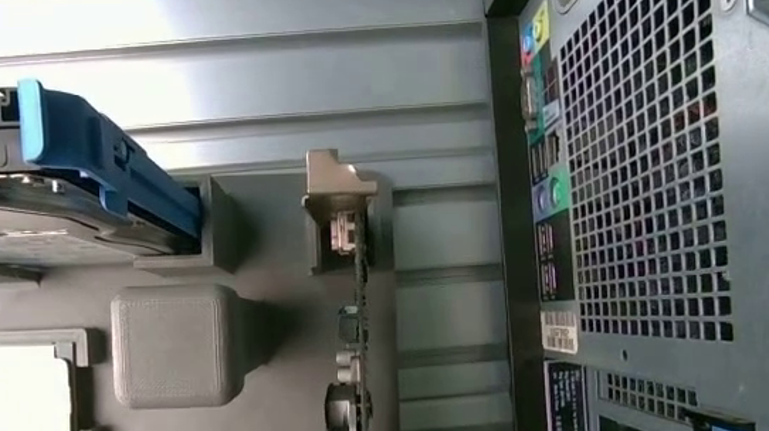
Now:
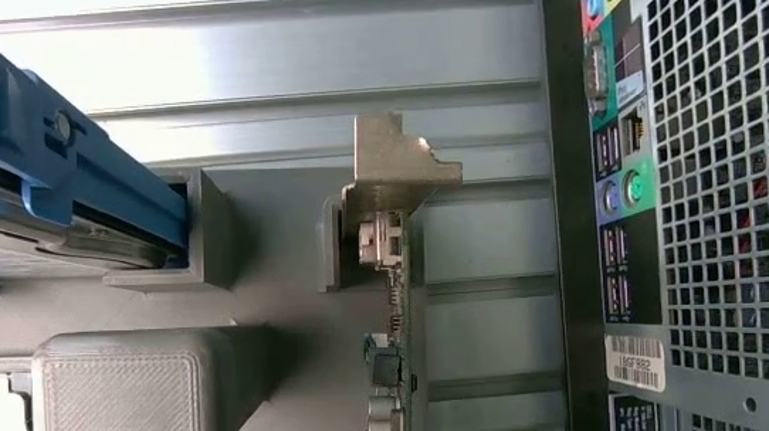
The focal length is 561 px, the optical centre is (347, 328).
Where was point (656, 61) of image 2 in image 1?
[566, 93]
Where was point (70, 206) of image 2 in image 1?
[126, 204]
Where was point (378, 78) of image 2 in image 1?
[356, 101]
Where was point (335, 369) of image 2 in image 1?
[320, 340]
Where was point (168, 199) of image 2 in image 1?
[186, 199]
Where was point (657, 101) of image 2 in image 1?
[568, 124]
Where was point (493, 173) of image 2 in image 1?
[451, 179]
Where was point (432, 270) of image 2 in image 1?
[401, 259]
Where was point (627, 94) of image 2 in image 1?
[550, 116]
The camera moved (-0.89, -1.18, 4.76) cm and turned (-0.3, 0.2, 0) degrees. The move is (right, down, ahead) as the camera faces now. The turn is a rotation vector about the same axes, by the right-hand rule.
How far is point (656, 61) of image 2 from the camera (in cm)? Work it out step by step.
In image 1: (566, 93)
Lens distortion: small
Corrected for the turn = (566, 93) rotated by (0.3, -0.2, 0) degrees = (564, 90)
Disparity in x = 564 − 656 = -92 px
Pixels from centre = 564 − 347 = 217 px
Depth = (focal length × move right − pixels from centre × move ahead) / disparity = (561 × (-0.89) − 217 × 4.76) / (-92) = (-499.29 − 1032.92) / (-92) = -1532.21 / (-92) = 16.7 cm
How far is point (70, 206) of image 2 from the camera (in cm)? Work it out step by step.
In image 1: (126, 204)
Lens distortion: small
Corrected for the turn = (126, 204) rotated by (0.3, -0.2, 0) degrees = (123, 201)
Disparity in x = 123 − 70 = 53 px
Pixels from centre = 123 − 347 = -224 px
Depth = (focal length × move right − pixels from centre × move ahead) / disparity = (561 × (-0.89) − (-224) × 4.76) / 53 = (-499.29 − (-1066.24)) / 53 = 566.95 / 53 = 10.7 cm
